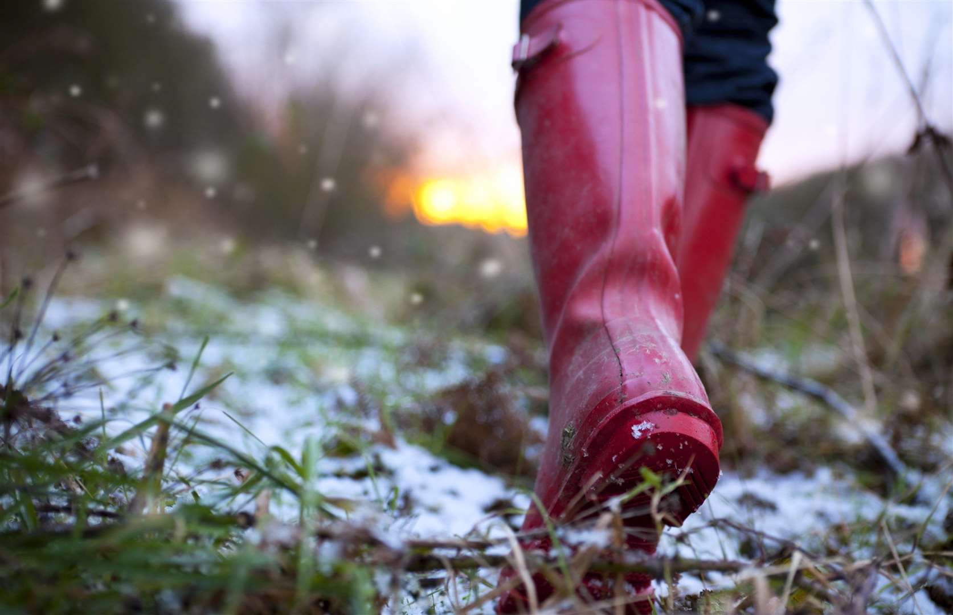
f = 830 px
| camera depth of the fallen branch @ (818, 395) | 111.9cm |
| the fallen branch @ (818, 395) width, estimated | 1.9cm |
